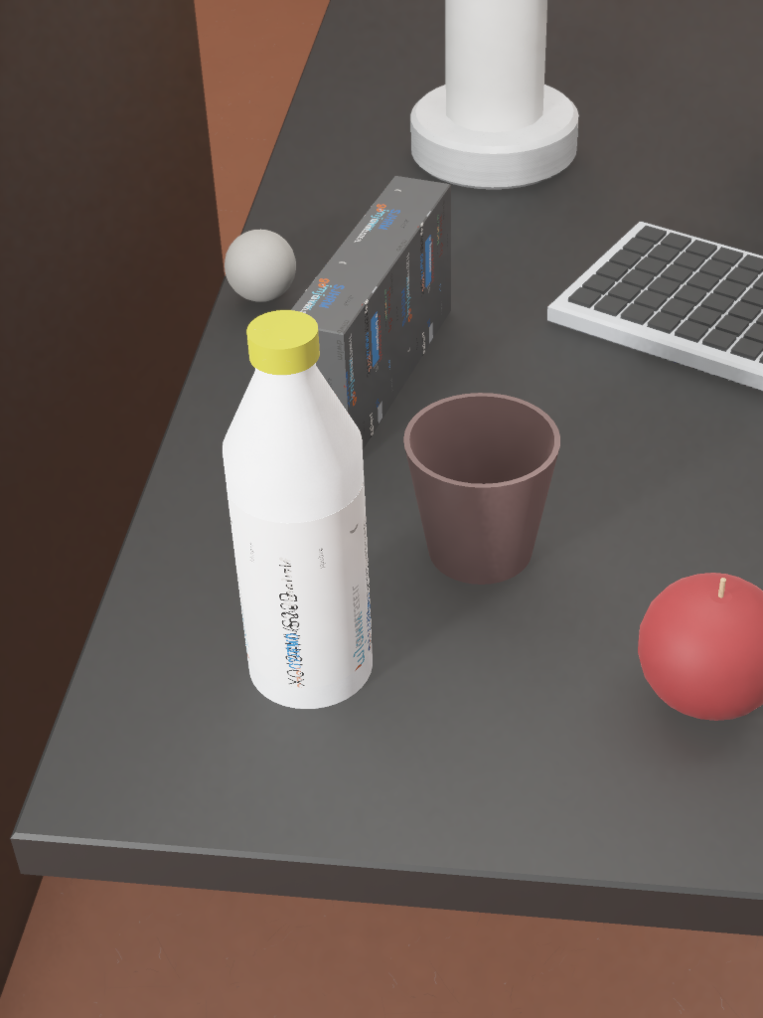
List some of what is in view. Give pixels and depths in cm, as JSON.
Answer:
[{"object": "ball", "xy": [260, 265], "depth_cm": 100.2}, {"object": "box", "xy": [383, 297], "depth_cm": 88.3}]

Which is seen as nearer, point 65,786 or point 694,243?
point 65,786

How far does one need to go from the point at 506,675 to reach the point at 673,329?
1.015 feet

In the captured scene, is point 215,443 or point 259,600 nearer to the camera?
point 259,600

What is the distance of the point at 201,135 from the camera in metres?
2.191

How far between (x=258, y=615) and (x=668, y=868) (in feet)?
0.713

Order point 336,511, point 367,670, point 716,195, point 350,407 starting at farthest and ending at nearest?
point 716,195 → point 350,407 → point 367,670 → point 336,511

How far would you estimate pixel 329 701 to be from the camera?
2.452 ft

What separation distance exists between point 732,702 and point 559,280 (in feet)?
1.388

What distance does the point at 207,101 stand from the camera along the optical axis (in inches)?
124.15

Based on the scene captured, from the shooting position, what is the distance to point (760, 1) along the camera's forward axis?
140.6 centimetres

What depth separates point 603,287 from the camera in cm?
100.4

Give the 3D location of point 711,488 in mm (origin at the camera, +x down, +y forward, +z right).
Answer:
(-12, 868, 187)

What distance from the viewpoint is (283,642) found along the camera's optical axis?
72.1 centimetres

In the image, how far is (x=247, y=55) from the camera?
3.327 m

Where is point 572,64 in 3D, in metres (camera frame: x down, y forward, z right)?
(-0.381, 1.314, 0.164)

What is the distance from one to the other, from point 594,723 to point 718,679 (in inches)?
2.75

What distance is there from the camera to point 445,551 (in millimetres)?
803
